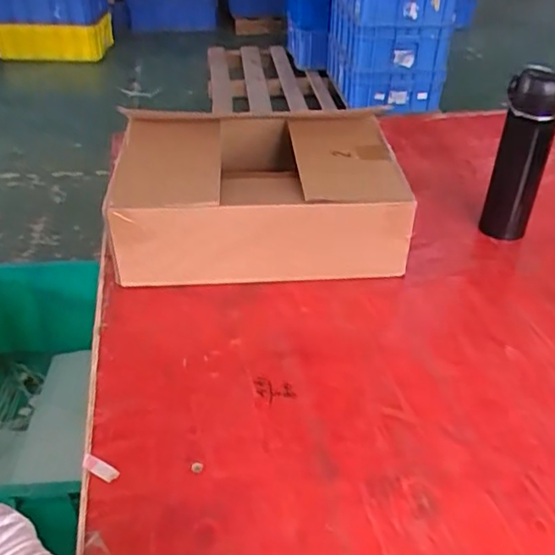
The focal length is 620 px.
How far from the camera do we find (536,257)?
0.77m

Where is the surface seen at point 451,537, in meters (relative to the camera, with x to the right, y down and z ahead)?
(0.136, 0.203, 0.479)

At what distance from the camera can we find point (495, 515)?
0.49 m

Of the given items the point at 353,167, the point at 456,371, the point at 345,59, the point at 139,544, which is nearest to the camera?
the point at 139,544

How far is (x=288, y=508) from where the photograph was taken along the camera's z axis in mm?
496

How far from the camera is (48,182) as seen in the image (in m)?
2.32

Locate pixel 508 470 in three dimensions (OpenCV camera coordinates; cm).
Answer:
(19.7, 16.4, 52.2)

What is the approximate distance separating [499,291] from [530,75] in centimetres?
25.1

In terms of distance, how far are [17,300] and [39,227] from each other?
0.96 metres

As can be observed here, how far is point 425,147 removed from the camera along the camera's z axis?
1.02 meters

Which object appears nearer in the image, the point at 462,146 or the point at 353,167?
the point at 353,167

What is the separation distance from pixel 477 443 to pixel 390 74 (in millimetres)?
2231

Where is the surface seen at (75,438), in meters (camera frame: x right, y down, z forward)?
(-0.382, 0.305, 1.171)

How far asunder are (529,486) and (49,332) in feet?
3.29

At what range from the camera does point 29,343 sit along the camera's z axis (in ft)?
4.20

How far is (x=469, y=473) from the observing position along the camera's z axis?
0.53 m

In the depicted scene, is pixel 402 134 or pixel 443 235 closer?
pixel 443 235

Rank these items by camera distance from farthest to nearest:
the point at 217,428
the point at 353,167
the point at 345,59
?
the point at 345,59
the point at 353,167
the point at 217,428

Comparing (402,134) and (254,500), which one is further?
(402,134)

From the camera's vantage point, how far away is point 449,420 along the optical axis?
1.845 feet

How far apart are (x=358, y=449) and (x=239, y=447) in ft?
0.34

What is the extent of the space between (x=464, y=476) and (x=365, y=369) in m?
0.14

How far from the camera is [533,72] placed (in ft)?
2.31
